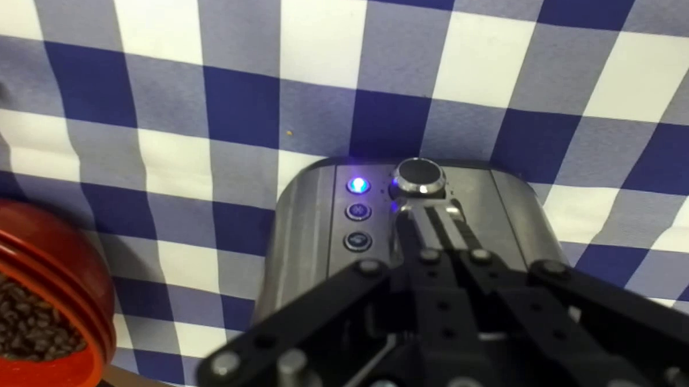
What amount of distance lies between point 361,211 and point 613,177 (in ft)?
0.51

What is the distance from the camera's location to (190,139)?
244 mm

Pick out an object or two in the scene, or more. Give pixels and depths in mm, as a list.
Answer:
- red bowl (66,304): 227 mm
- dial (419,177): 192 mm

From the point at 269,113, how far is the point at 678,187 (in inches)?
9.28

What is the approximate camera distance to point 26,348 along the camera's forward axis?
296mm

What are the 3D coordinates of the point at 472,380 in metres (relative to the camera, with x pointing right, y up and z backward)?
(0.022, -0.032, -0.073)

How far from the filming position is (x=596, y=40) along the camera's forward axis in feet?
0.65

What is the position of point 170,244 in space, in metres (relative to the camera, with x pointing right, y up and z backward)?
(-0.118, -0.035, -0.290)

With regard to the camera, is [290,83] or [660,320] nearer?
[660,320]

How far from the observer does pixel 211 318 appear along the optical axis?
1.081 feet

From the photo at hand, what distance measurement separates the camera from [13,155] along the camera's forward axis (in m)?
0.26

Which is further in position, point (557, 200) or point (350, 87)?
point (557, 200)

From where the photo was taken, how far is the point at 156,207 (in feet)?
0.90

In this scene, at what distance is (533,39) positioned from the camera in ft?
0.66

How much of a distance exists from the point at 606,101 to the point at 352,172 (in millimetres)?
135

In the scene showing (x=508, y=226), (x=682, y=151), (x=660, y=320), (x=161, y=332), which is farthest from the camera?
(x=161, y=332)

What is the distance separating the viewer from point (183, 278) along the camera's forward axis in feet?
1.01

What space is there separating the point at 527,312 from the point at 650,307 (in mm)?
35
